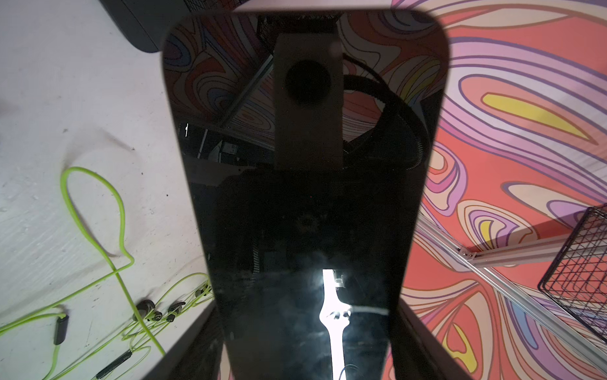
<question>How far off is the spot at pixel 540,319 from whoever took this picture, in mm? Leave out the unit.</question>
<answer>621</answer>
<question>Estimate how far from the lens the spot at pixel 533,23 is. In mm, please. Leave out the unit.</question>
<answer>263</answer>
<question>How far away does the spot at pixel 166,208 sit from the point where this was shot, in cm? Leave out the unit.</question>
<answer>21.0</answer>
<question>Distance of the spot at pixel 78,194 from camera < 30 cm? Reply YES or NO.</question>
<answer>YES</answer>
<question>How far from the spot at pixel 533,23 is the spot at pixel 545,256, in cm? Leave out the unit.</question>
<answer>45.1</answer>
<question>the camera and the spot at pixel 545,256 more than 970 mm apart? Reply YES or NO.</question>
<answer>NO</answer>
